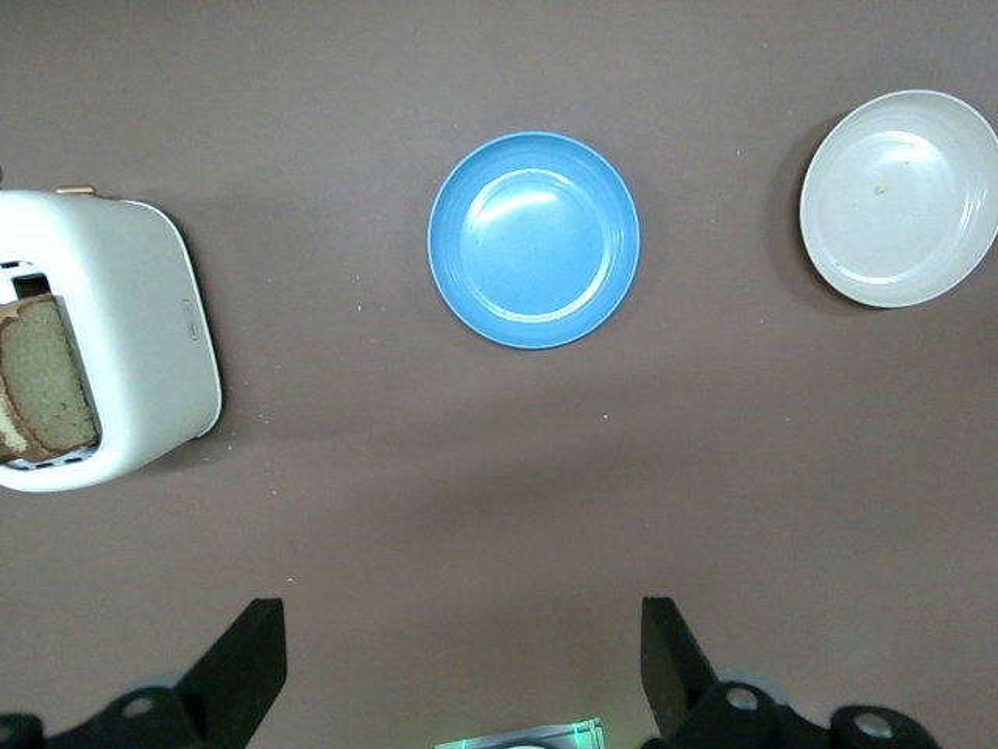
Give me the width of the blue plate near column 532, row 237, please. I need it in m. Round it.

About 0.20 meters, judging by the image.

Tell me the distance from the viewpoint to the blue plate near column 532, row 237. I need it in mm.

Around 580 millimeters.

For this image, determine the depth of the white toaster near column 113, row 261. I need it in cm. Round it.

Looks like 46 centimeters.

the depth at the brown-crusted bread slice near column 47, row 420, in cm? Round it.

About 40 centimeters from the camera.

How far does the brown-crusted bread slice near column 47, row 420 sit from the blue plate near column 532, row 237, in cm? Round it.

approx 41 centimeters

